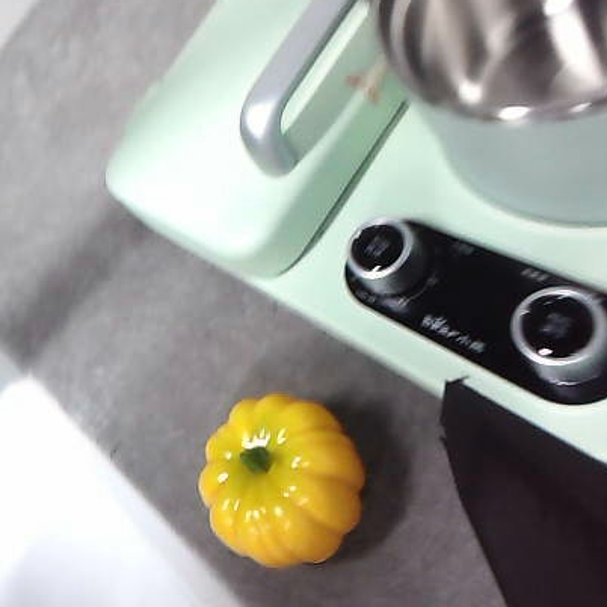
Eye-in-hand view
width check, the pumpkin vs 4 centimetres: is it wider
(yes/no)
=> Yes
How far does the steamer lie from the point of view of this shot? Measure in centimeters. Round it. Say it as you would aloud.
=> Twenty-five centimetres
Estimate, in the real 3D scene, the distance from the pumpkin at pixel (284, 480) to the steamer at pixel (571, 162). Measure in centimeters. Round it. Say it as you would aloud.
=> Eighteen centimetres
